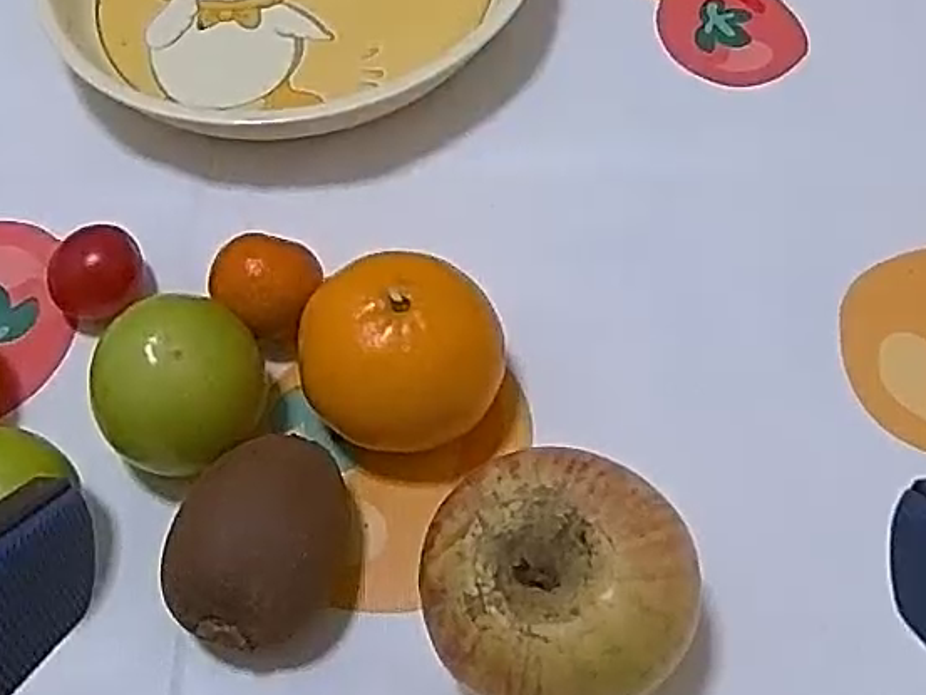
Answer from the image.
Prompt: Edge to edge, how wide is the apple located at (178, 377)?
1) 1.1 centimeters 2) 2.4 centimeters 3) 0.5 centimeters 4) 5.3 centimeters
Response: 4

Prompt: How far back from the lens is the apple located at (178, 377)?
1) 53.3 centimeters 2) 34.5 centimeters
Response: 2

